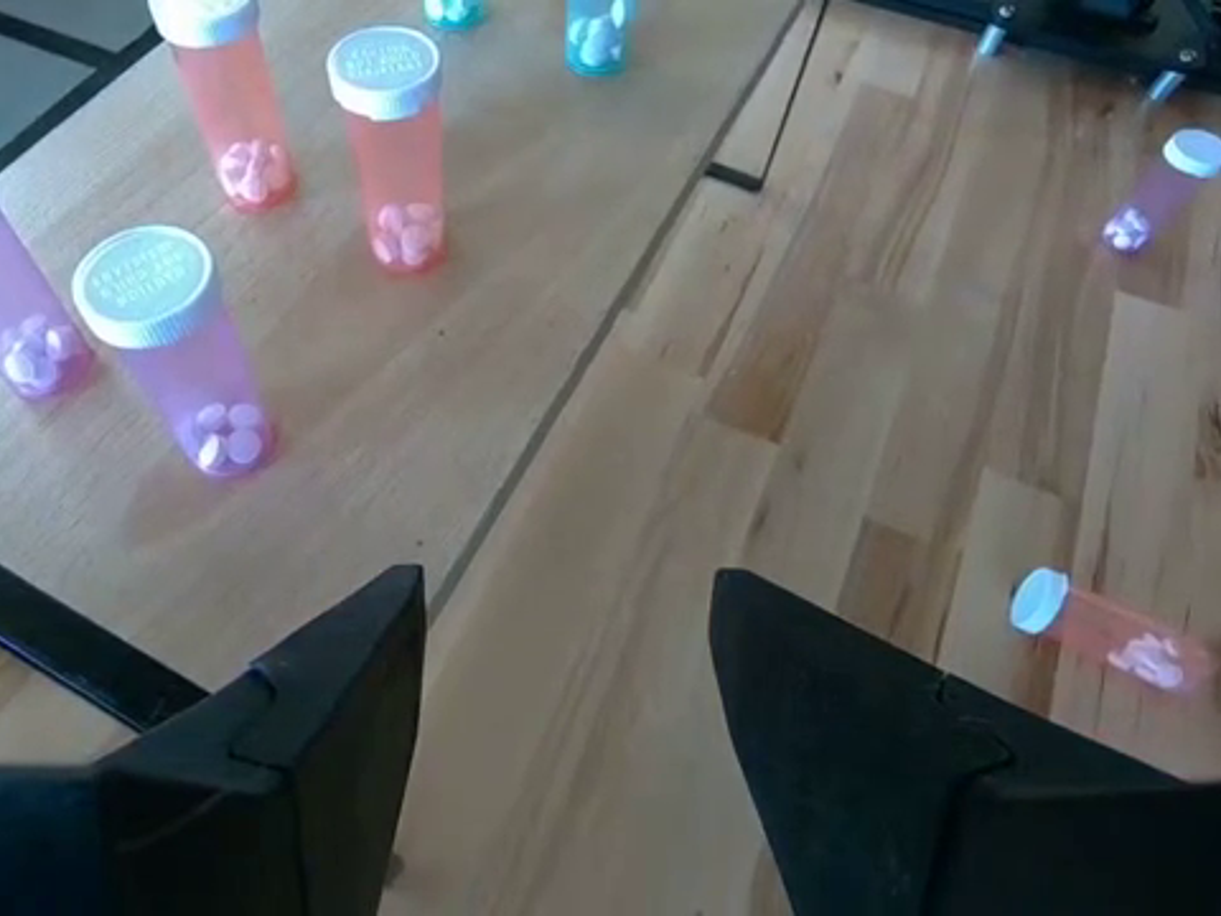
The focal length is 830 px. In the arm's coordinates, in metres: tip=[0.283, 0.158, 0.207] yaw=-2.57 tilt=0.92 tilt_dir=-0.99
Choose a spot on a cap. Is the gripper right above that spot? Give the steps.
Cap: at (382, 59)
Going straight down, the gripper lands at: (544, 848)
Error right in the image: about -0.040 m
Error up in the image: about 0.141 m
Image right, in the arm's axes = (cos(yaw), sin(yaw)) = (cos(-2.57), sin(-2.57)) = (-0.841, -0.541)
Image up, in the arm's axes = (-sin(yaw), cos(yaw)) = (0.541, -0.841)
Move = error right * image right + error up * image up = -0.040 * (-0.841, -0.541) + 0.141 * (0.541, -0.841) = (0.110, -0.097) m
Goal = tip + move = (0.283, 0.158) + (0.110, -0.097) = (0.393, 0.061) m
Distance to move = sqrt(0.110^2 + (-0.097)^2) = 0.147 m
Lined up (within 0.02 m)? 0.147 >= 0.02, so no
